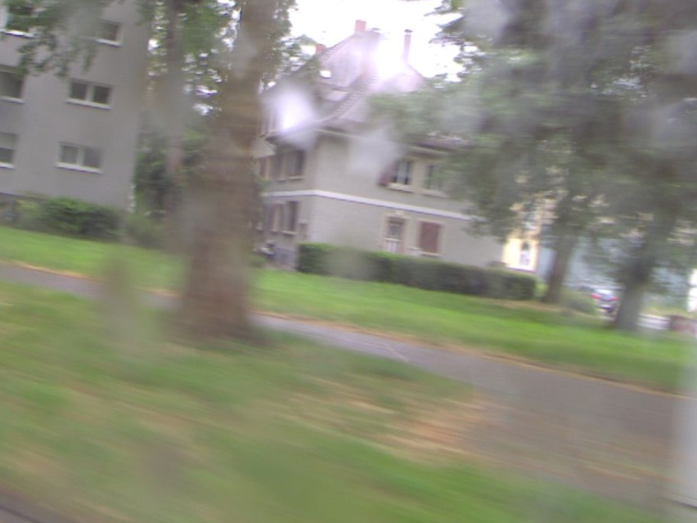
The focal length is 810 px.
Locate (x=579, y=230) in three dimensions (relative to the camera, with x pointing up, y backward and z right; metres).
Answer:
(0.99, -26.55, 7.37)

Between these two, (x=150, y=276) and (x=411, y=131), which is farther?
(x=411, y=131)

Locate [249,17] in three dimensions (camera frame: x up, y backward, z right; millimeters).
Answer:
(2183, -7358, -922)

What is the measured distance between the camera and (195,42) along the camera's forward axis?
1254 inches

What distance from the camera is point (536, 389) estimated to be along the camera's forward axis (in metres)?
8.92

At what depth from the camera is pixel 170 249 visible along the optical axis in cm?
2912

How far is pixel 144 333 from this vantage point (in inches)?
292

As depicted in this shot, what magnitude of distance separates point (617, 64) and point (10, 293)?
9.25 metres

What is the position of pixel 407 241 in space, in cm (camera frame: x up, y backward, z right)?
(97, -4105, 291)

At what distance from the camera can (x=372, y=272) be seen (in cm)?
3651

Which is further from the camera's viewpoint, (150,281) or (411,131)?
(411,131)

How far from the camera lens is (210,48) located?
105 feet

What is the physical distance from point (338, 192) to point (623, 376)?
2980 centimetres

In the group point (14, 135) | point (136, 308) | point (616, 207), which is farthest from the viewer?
point (14, 135)

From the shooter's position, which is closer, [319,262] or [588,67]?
[588,67]

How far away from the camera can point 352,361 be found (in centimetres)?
789

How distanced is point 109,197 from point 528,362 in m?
27.8

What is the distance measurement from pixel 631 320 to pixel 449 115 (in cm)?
775

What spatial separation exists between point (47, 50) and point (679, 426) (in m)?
32.2

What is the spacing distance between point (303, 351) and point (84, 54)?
1195 inches

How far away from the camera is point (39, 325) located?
7576mm

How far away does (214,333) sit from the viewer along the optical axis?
757cm

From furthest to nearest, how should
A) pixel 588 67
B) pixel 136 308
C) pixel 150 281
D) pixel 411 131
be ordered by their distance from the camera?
pixel 411 131
pixel 150 281
pixel 588 67
pixel 136 308
